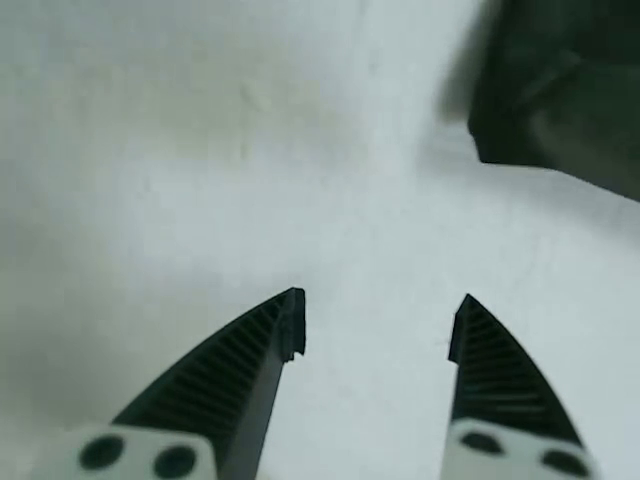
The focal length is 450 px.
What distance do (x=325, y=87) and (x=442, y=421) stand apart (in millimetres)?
156

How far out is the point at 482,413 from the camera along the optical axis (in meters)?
0.084

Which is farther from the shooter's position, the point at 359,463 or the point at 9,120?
the point at 359,463

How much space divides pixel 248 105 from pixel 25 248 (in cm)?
11.0

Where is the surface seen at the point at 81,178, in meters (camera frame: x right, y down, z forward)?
(-0.095, -0.024, 0.173)

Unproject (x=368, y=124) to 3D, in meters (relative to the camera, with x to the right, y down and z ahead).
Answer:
(0.014, -0.042, 0.163)

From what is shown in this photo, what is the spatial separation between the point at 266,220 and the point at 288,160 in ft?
0.084

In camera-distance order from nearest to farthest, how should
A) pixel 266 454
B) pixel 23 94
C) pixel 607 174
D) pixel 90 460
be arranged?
1. pixel 90 460
2. pixel 607 174
3. pixel 23 94
4. pixel 266 454

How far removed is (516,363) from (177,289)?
139 millimetres

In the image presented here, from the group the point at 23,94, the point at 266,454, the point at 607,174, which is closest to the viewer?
the point at 607,174

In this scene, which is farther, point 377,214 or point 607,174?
point 377,214

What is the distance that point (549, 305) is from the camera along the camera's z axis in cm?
18.7

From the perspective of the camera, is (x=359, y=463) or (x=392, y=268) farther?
(x=359, y=463)

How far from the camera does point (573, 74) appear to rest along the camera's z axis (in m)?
0.132

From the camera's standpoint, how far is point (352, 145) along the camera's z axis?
16.6 centimetres

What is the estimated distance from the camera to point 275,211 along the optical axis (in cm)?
17.6

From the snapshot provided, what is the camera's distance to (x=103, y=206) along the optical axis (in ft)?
0.582

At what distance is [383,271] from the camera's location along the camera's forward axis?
0.184 metres

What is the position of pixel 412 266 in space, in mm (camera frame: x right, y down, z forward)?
(33, 11, 183)

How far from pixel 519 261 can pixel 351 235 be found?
0.068m

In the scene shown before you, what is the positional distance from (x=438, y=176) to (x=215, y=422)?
0.120m

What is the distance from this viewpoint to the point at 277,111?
162mm

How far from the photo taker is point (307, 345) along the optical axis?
0.649 feet
